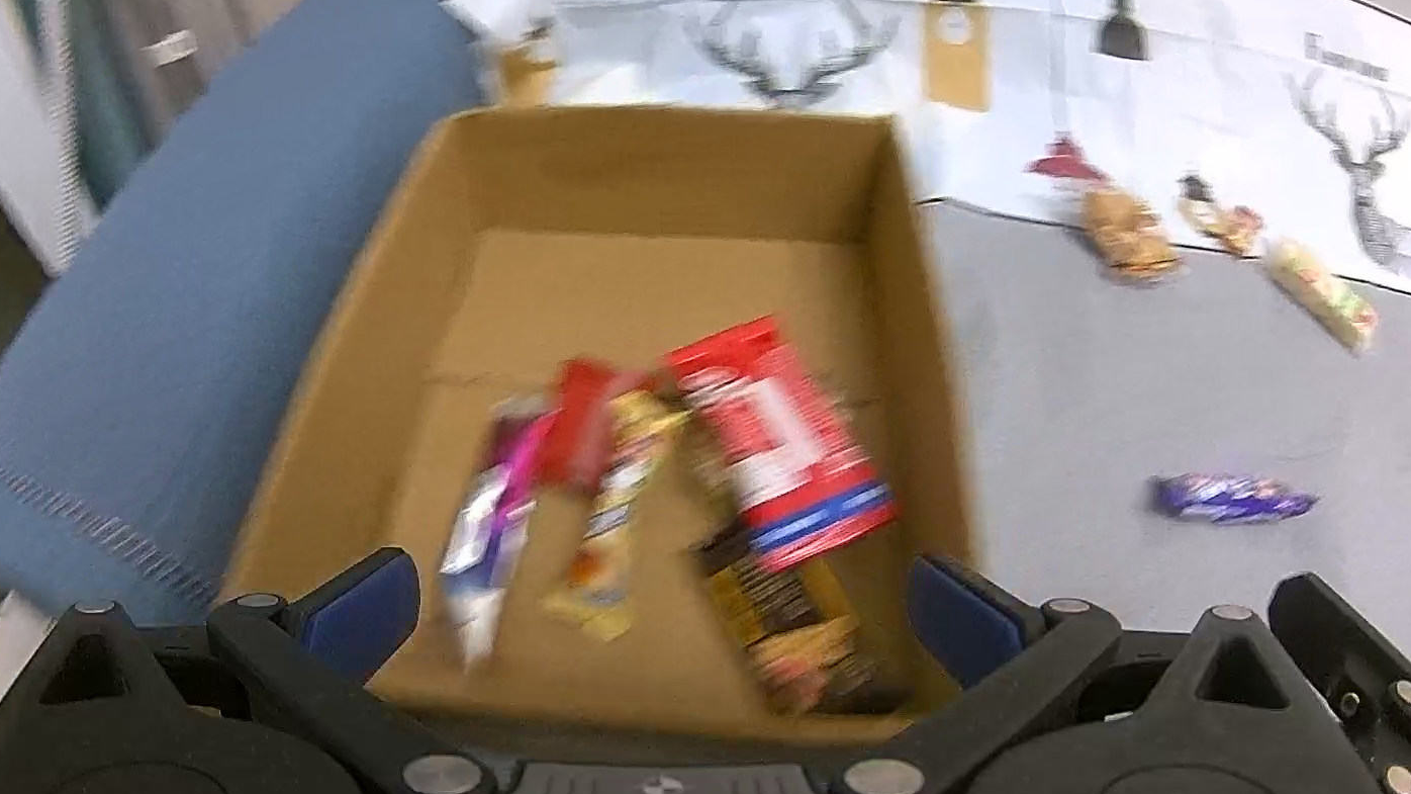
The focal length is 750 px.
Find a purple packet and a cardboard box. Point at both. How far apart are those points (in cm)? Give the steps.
Purple packet: pixel (488, 531), depth ≈ 35.3 cm
Cardboard box: pixel (534, 239), depth ≈ 49.5 cm
Offset in the image plane ≈ 16.7 cm
Depth offset = 49.5 - 35.3 = 14.2 cm
Straight-line distance = √(offset in the image plane² + depth offset²) = √(16.7² + 14.2²) = 21.9 cm
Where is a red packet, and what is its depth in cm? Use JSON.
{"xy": [809, 491], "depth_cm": 32.6}
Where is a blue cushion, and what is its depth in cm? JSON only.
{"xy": [112, 454], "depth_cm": 26.4}
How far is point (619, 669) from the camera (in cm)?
32.0
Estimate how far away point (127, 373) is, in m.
0.287
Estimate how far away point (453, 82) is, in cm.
53.4
